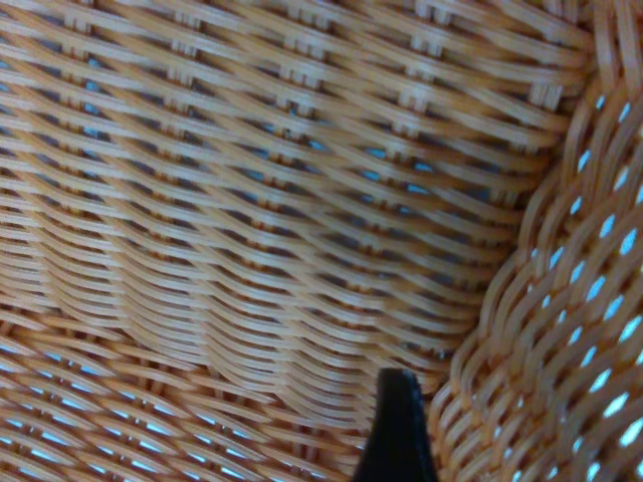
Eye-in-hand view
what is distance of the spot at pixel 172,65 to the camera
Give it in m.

The spot at pixel 172,65 sits about 0.150 meters away.

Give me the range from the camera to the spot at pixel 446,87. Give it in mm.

138 millimeters, roughly.

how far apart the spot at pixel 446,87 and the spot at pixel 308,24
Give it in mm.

Around 34 millimeters, point to point.

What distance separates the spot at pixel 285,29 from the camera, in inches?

That's 5.5 inches.

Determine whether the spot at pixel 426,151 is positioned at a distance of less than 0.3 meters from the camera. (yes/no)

yes

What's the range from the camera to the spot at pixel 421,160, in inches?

Looks like 5.8 inches.

